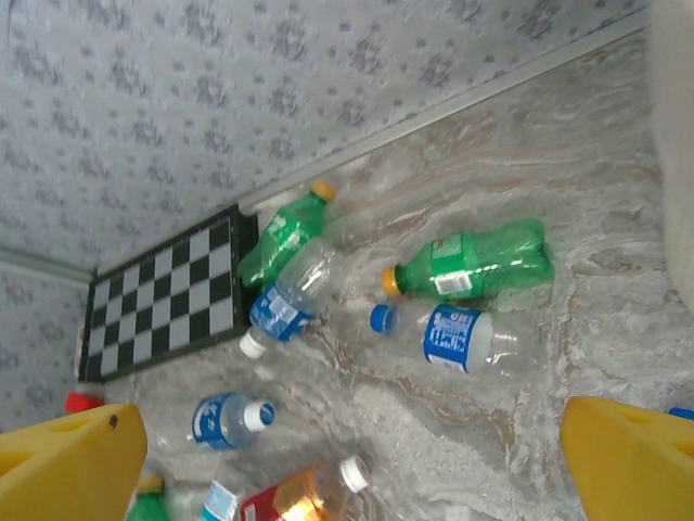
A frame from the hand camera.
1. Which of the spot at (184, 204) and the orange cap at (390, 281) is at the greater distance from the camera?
The spot at (184, 204).
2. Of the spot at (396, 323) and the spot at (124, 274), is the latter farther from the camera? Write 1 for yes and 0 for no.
1
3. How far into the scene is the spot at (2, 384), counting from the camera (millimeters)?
703 millimetres.
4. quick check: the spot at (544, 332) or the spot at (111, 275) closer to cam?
The spot at (544, 332).
